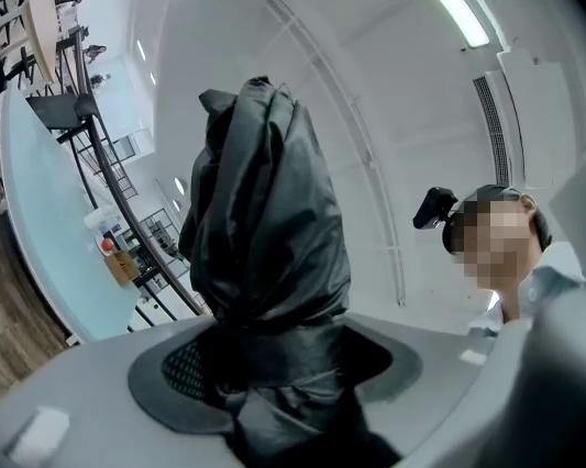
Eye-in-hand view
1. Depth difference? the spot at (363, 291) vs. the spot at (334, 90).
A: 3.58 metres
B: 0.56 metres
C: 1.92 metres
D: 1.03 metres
C: 1.92 metres
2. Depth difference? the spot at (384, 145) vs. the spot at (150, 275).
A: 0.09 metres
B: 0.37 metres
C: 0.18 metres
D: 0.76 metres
D: 0.76 metres
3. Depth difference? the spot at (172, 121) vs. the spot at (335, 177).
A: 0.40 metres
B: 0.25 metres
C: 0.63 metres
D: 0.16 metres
A: 0.40 metres
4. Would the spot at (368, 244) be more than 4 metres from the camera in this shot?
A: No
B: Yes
A: No
